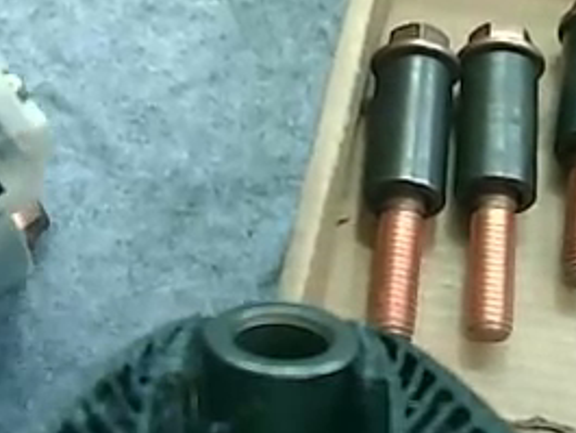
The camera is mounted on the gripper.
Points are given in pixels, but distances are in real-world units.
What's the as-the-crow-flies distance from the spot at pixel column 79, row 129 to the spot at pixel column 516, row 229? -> Around 0.101 m.
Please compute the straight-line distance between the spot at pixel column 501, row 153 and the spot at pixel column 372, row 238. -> Around 0.033 m.
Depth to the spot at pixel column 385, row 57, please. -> Around 0.217 m.
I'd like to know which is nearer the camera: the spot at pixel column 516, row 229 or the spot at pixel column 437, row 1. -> The spot at pixel column 516, row 229.
